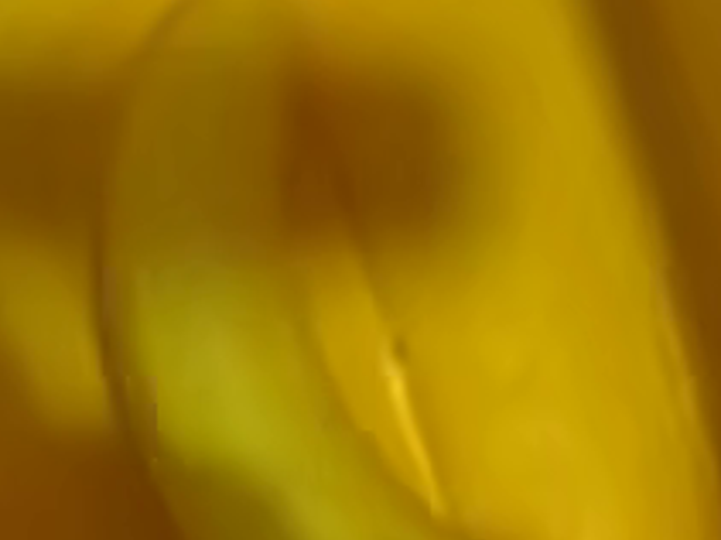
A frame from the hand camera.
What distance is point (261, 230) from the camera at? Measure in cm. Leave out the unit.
20.8

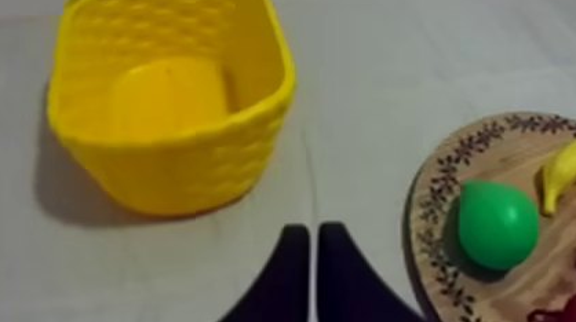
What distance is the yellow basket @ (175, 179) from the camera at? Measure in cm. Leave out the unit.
39.1

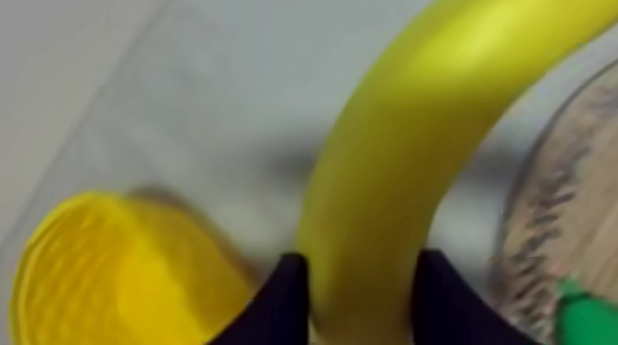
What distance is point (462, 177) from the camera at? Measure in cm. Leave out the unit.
31.7

